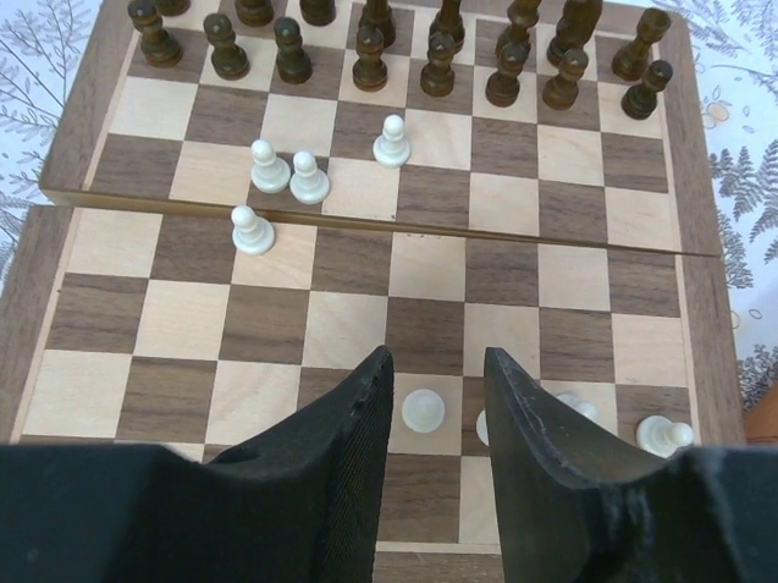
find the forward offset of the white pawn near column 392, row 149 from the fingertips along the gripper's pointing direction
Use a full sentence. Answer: The fingertips would draw level with the white pawn near column 392, row 149 after a forward move of 4.2 inches.
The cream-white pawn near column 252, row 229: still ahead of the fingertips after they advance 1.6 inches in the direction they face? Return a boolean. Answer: true
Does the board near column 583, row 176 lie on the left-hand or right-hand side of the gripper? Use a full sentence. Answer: The lateral correction needed for the board near column 583, row 176 is to the right.
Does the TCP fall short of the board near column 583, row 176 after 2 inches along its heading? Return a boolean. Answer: true
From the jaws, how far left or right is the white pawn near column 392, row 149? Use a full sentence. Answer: Measured sideways from the fingers, the position of the white pawn near column 392, row 149 is 0.8 inches left.
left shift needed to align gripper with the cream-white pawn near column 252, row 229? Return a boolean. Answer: true
